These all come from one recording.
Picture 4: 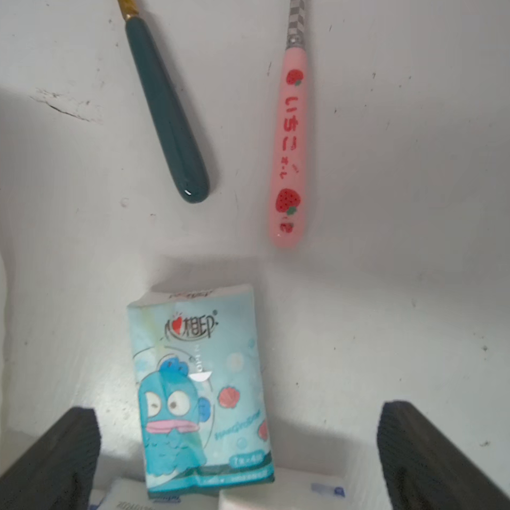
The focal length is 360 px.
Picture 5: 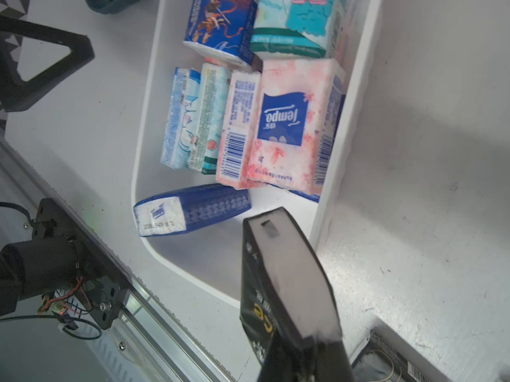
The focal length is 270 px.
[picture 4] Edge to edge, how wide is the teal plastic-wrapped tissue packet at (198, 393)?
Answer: 2.0 inches.
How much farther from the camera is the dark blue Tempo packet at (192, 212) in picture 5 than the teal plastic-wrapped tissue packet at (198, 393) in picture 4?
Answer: 1.7 inches.
